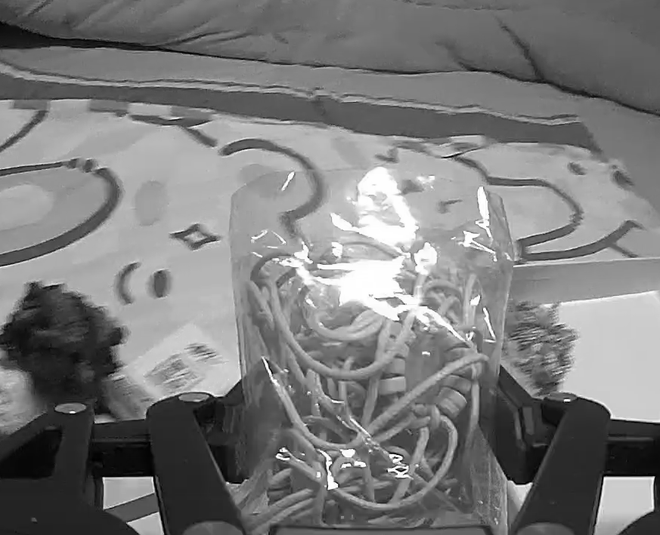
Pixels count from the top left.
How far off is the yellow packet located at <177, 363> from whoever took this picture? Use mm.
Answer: 324 mm.
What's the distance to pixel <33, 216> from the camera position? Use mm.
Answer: 398 mm.
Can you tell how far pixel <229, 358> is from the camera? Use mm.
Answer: 338 mm.
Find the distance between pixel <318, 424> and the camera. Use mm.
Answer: 123 mm.
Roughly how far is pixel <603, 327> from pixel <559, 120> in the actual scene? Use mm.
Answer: 398 mm.
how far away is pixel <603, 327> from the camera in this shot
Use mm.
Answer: 473 mm.
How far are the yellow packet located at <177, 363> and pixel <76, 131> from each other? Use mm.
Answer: 264 mm.
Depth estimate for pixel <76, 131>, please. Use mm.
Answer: 462 mm.
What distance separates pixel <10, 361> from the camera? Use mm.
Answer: 278 mm.
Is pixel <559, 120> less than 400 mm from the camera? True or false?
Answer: False.
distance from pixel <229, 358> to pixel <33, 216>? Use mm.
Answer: 203 mm.
